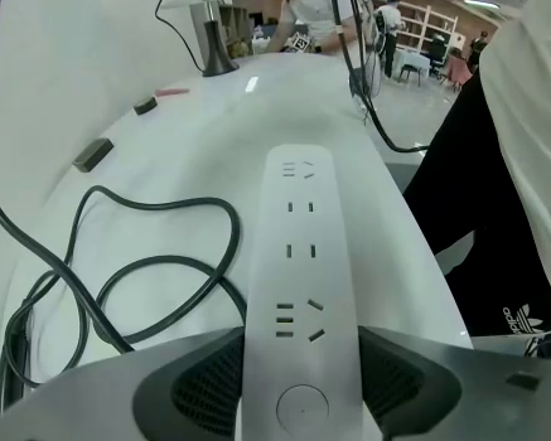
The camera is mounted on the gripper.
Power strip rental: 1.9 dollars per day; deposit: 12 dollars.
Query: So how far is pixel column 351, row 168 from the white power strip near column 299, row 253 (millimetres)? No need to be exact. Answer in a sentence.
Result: The distance is about 118mm.
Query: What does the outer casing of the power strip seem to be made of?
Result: It seems to be made of smooth white plastic.
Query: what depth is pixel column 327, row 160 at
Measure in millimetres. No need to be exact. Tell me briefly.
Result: Depth: 123mm.
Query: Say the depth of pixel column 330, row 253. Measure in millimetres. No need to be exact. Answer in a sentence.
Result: That's 96mm.
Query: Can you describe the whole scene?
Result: A gripper with grey jaws is at a white table, with a white multi-socket power strip between its jaws and a dark cable looped on the left. A person in black trousers with white stripes is close by on the right. Farther back there are other people, shelves and a bright floor.
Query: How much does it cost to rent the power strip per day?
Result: 1.9 dollars
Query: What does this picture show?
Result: A white power strip is held between the jaws of a gripper above a white table, with a dark cable lying to the left and people in the background.
